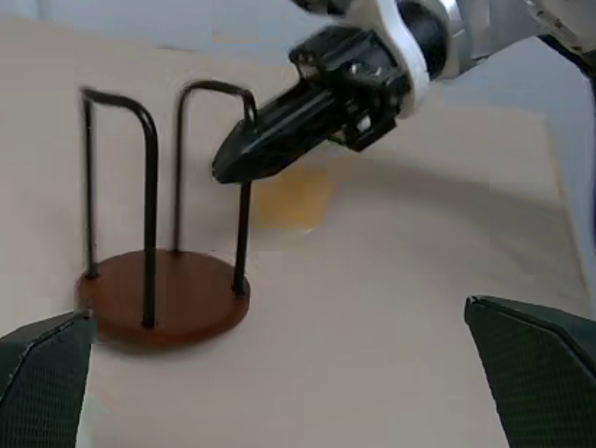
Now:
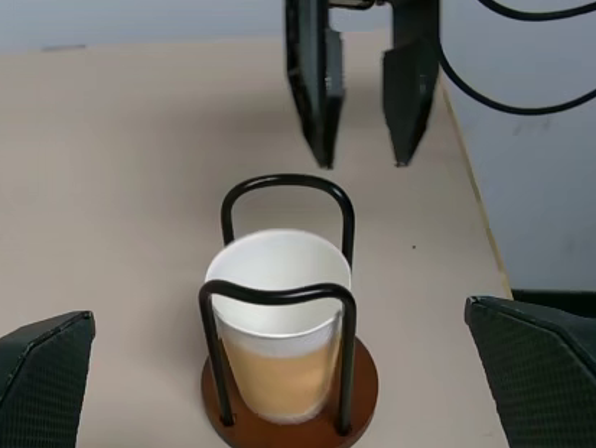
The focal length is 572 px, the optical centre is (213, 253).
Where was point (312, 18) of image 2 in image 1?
moved
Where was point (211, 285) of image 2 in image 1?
moved
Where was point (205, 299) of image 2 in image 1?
moved
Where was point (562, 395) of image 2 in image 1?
on the gripper
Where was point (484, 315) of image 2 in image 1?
on the gripper
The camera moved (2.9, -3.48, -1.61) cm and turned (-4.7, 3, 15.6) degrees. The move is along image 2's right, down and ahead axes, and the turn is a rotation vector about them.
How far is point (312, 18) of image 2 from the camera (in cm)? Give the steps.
Same point in image 1: it moved, so can't triangulate
Depth ≈ 21.2 cm
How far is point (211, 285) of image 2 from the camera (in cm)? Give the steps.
Same point in image 1: it moved, so can't triangulate
Depth ≈ 25.0 cm
